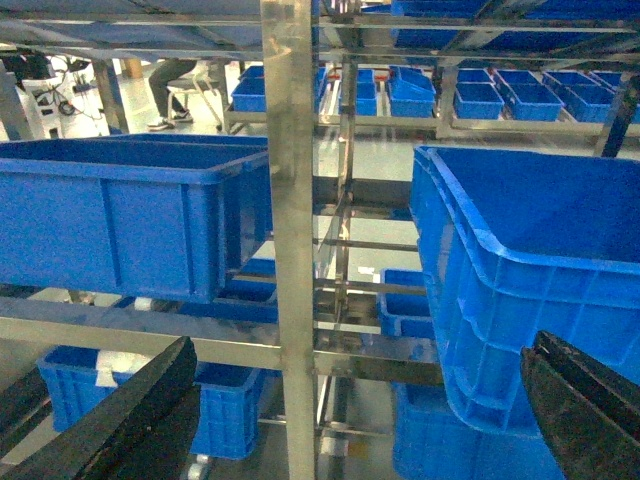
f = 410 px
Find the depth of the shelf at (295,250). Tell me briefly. It's 388 mm away.
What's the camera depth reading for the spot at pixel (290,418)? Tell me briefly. 522 mm.
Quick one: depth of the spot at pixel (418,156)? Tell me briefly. I'd estimate 686 mm.
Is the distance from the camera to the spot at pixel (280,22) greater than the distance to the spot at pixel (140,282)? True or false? False
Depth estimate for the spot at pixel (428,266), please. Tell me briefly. The depth is 549 mm.
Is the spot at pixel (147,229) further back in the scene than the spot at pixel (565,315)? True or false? True
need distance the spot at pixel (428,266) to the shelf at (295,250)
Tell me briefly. Close to 232 mm.
